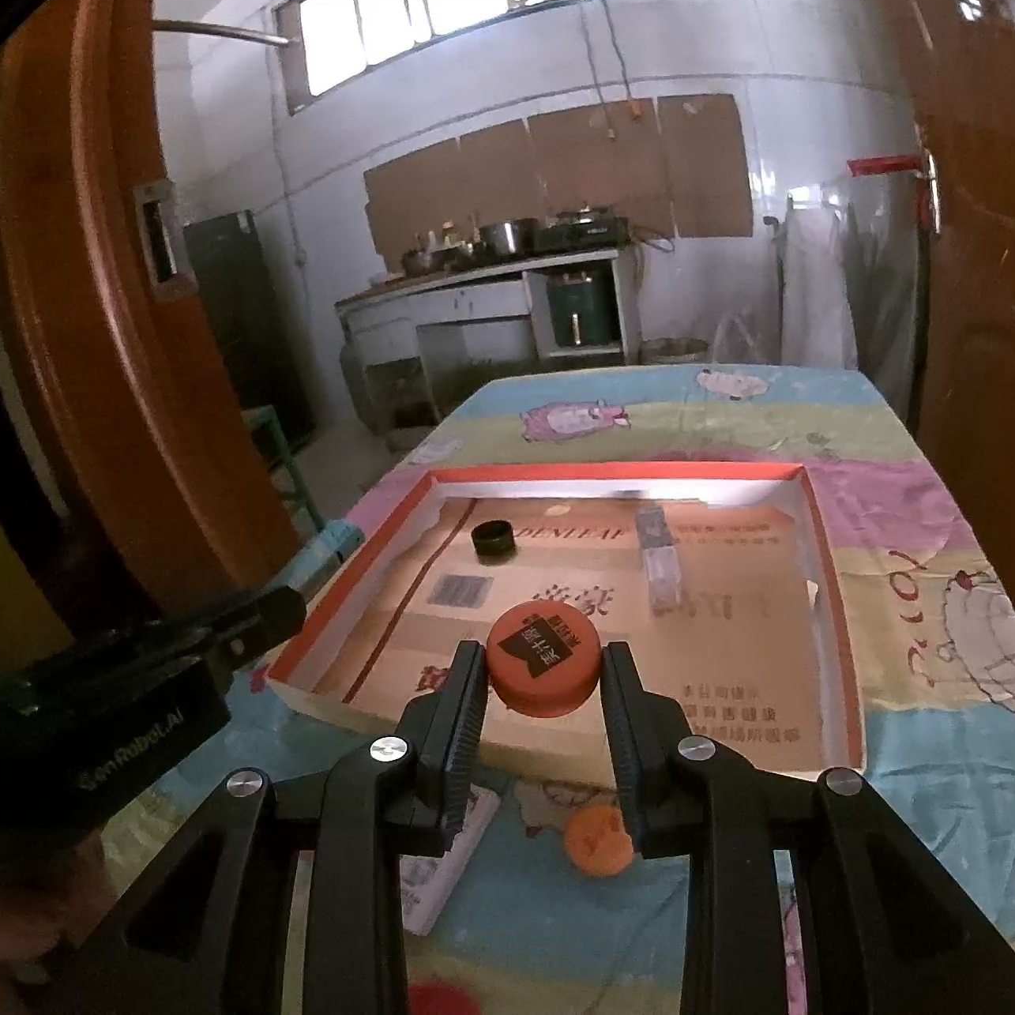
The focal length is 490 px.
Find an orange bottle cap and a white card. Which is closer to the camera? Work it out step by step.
Orange bottle cap: at (543, 659), depth ≈ 11.7 cm
White card: at (452, 865), depth ≈ 16.5 cm
Depths: 11.7 < 16.5
Answer: orange bottle cap
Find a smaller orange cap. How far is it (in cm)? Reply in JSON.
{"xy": [594, 843], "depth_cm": 16.3}
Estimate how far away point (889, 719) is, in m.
0.180
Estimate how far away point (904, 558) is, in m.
0.261
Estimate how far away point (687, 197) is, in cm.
161.5
